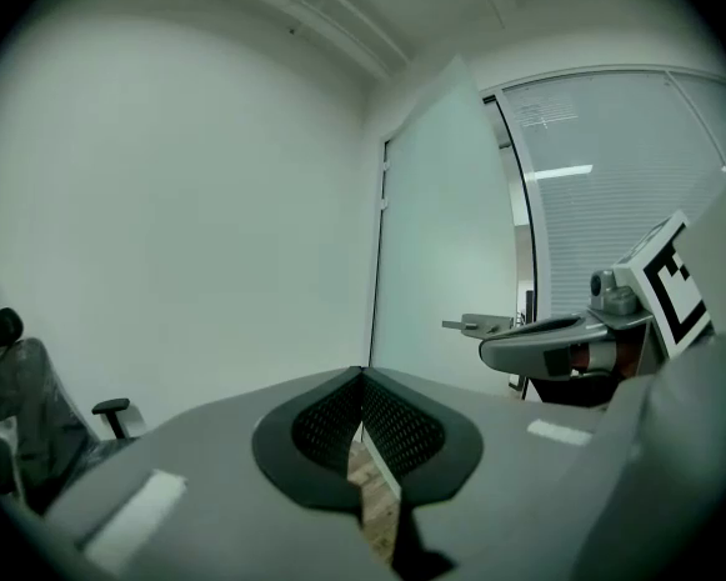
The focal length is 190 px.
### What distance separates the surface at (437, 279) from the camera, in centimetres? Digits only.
94.9

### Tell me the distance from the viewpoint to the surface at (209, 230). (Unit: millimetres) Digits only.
679

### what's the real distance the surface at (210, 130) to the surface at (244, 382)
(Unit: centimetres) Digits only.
128.9

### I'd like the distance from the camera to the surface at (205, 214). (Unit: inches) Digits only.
26.0

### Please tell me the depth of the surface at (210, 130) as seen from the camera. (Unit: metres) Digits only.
0.600

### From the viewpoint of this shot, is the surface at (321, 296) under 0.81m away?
No

